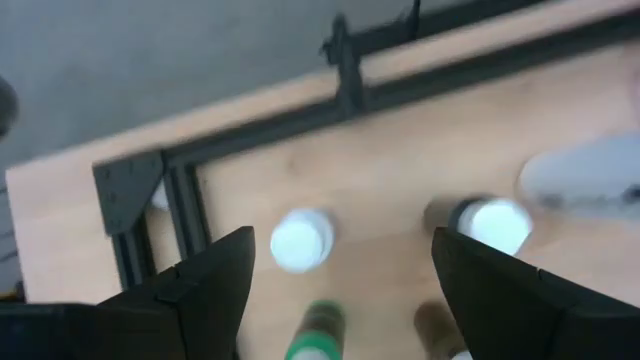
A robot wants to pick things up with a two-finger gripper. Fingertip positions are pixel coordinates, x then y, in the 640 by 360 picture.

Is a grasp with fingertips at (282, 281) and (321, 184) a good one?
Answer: Yes

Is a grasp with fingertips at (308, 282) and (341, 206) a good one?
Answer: Yes

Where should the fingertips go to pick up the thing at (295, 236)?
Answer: [[284, 197], [330, 276]]

